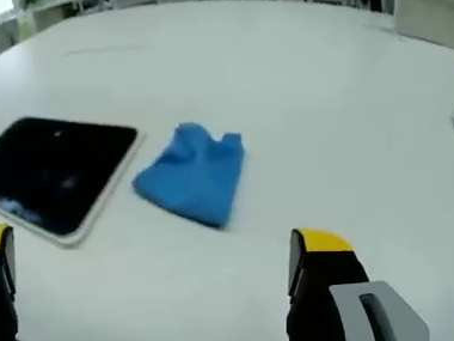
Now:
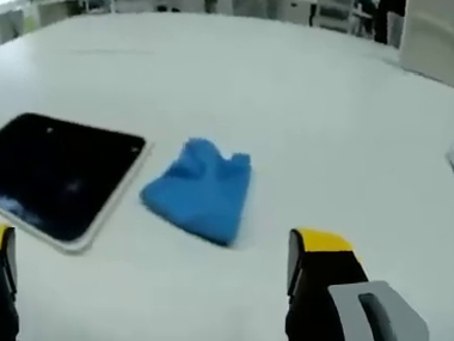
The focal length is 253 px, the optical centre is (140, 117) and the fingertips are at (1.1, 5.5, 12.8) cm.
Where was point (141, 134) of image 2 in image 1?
[133, 125]
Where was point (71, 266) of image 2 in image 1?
[67, 259]
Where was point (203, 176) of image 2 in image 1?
[193, 159]
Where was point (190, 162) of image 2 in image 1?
[181, 147]
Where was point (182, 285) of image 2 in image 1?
[176, 271]
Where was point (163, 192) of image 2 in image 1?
[154, 179]
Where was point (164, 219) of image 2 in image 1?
[156, 206]
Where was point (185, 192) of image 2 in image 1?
[177, 177]
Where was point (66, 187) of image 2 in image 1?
[62, 184]
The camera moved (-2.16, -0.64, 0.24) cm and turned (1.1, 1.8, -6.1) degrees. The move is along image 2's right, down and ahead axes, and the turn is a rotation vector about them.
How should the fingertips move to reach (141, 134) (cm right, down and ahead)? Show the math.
Match in image 1: (133, 125)
Lens distortion: small
With the camera's turn undone = (133, 125) rotated by (-1.1, -1.8, 6.1) degrees = (124, 129)
Disparity in x = 124 - 141 = -17 px
Pixels from centre = 124 - 140 = -16 px
Depth = (focal length × move right - pixels from centre × move ahead) / disparity = (253 × (-2.16) - (-16) × 0.24) / (-17) = (-546.48 - (-3.84)) / (-17) = -542.64 / (-17) = 31.9 cm
Right of the camera = (x - centre x) × depth / focal length = (141 - 140) × 31.9 / 253 = 0.1 cm
Down from the camera = (y - centre y) × depth / focal length = (134 - 117) × 31.9 / 253 = 2.1 cm
Offset = (right, down, depth) - fingertips = (0.1, 2.1, 31.9) - (1.1, 5.5, 12.8) = (-1.0, -3.4, 19.1) cm
Between the fingers? no
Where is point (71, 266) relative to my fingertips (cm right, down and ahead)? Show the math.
Match in image 1: (67, 259)
Lens distortion: noticeable, but triangulation still works here
With the camera's turn undone = (67, 259) rotated by (-1.1, -1.8, 6.1) degrees = (42, 258)
Disparity in x = 42 - 71 = -29 px
Pixels from centre = 42 - 140 = -98 px
Depth = (focal length × move right - pixels from centre × move ahead) / disparity = (253 × (-2.16) - (-98) × 0.24) / (-29) = (-546.48 - (-23.52)) / (-29) = -522.96 / (-29) = 18.0 cm
Right of the camera ≈ -5.9 cm
Down from the camera ≈ 12.5 cm
Offset = (right, down, depth) - fingertips = (-5.9, 12.5, 18.0) - (1.1, 5.5, 12.8) = (-7.0, 7.0, 5.2) cm
Between the fingers? no
